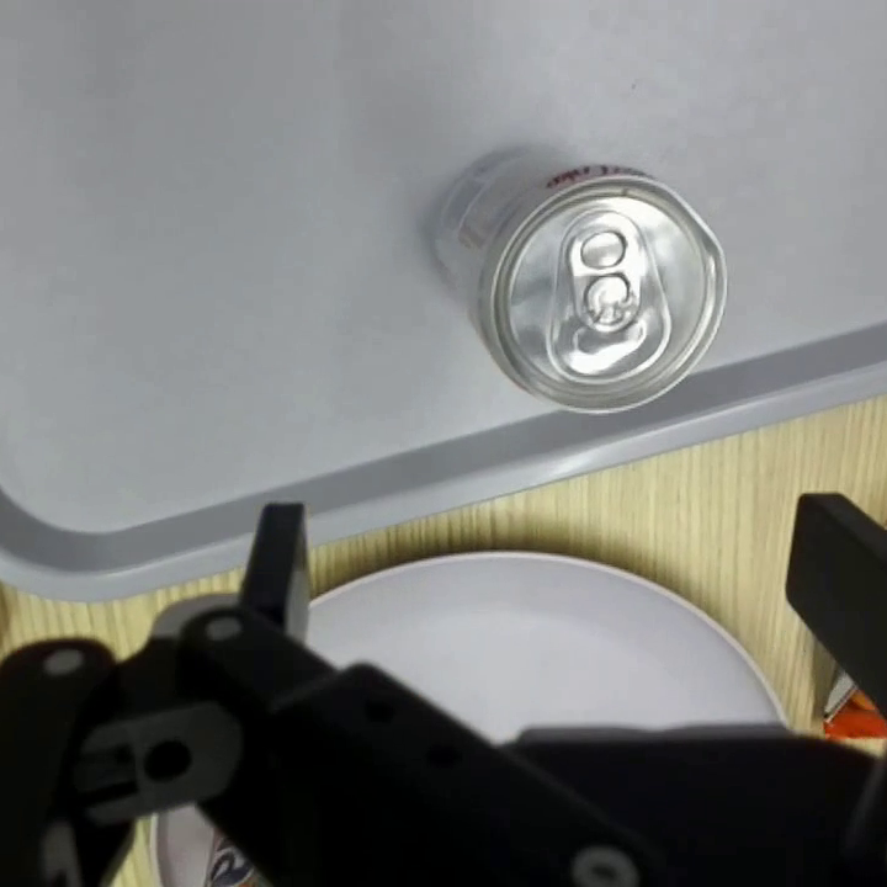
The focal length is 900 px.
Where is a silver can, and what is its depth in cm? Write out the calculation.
Pixel: (577, 250)
Edges: (479, 328), (692, 209)
Size in the image = √((692 − 479)² + (328 − 209)²) = 244 px
Real size ≈ 5.3 cm
Distance from the camera = focal length × real size ÷ size in the image = 900 × 5.3 ÷ 244 = 19.5 cm
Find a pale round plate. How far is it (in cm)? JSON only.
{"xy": [538, 638], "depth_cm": 35.4}
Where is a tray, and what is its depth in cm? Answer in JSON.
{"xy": [106, 192], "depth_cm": 29.1}
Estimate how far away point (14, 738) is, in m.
0.09
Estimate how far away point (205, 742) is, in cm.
10.7
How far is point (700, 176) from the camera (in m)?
0.30
